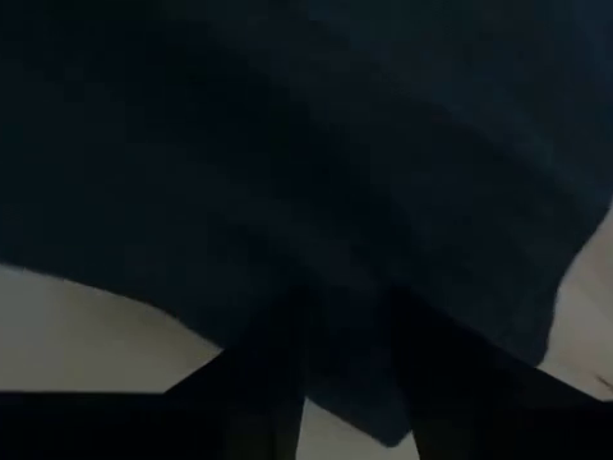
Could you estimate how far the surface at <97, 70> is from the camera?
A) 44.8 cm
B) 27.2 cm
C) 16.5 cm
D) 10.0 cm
D
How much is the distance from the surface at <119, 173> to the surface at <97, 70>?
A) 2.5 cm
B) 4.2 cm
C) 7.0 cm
A
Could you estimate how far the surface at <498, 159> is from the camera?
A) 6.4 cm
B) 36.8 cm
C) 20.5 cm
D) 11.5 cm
D
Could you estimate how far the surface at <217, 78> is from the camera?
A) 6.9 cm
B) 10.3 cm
B
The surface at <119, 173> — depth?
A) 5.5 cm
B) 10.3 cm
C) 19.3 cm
B
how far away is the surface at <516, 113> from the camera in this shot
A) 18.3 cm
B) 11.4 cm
B
